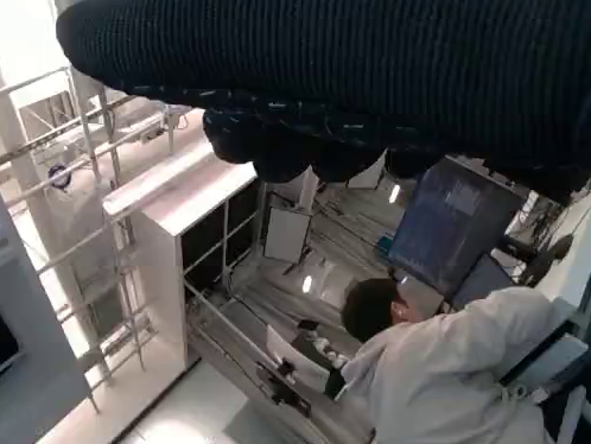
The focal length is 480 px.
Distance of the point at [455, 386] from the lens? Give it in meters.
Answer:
1.030m
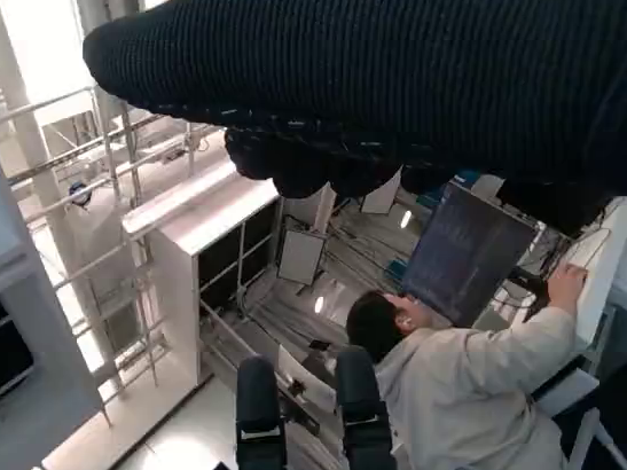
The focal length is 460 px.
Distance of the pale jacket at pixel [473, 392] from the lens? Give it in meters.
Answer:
0.968m
